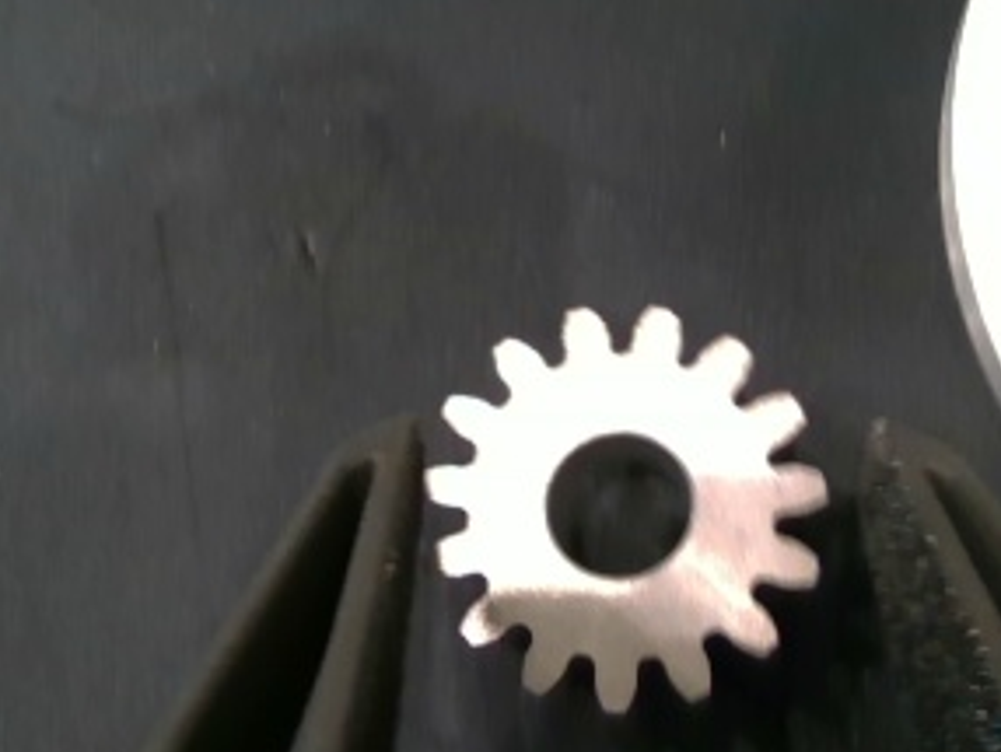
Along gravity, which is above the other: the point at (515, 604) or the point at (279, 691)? the point at (279, 691)
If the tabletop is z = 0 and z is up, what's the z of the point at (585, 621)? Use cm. 2.2 cm
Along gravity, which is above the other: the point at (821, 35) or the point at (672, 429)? the point at (672, 429)
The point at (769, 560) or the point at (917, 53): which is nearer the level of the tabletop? the point at (917, 53)
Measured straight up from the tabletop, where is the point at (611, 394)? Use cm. 2.1 cm
